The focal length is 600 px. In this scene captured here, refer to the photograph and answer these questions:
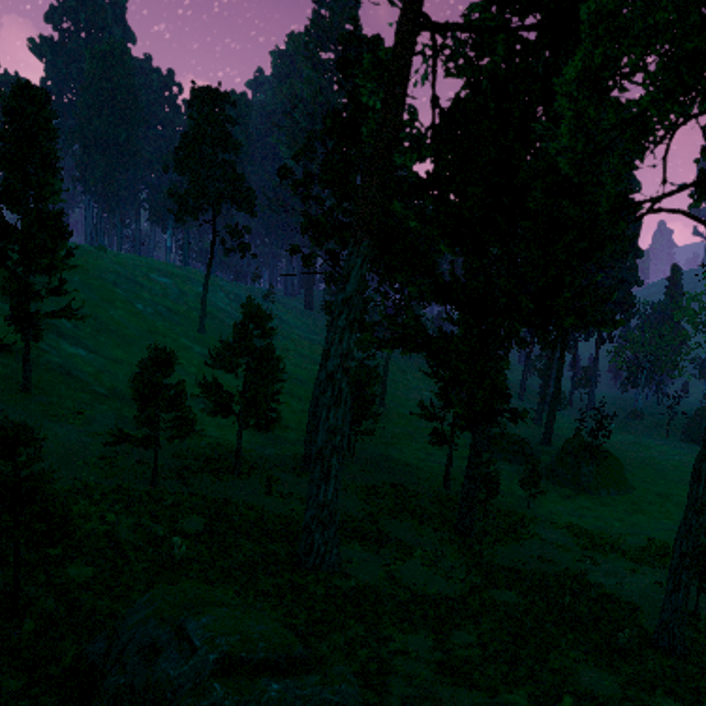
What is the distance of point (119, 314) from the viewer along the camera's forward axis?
62816 millimetres

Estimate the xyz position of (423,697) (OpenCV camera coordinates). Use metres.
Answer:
(1.44, 7.12, 11.67)

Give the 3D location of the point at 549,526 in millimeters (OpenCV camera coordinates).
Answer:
(12011, 10649, 34533)

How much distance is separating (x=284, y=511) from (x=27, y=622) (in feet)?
55.0

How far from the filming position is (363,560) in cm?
2119

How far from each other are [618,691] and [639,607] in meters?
9.97

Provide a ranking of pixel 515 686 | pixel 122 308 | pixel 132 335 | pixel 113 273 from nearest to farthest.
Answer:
pixel 515 686 → pixel 132 335 → pixel 122 308 → pixel 113 273

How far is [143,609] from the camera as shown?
1043cm

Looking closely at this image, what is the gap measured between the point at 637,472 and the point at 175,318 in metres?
51.9

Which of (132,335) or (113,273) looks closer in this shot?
(132,335)

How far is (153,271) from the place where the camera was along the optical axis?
82943 millimetres

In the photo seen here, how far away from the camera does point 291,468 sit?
35765 mm

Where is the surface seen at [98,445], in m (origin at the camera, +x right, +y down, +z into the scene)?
(-12.33, 4.80, 32.00)

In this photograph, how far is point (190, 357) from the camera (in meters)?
59.6

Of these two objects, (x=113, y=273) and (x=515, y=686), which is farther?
(x=113, y=273)

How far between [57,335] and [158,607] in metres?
43.5

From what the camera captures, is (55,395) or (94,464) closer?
(94,464)

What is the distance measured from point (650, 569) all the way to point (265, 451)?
82.0 ft

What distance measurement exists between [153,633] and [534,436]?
200ft

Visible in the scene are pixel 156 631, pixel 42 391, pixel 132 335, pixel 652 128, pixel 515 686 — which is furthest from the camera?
pixel 132 335

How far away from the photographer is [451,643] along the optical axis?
1460 centimetres

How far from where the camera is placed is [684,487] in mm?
48688

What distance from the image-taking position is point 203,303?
6809 cm
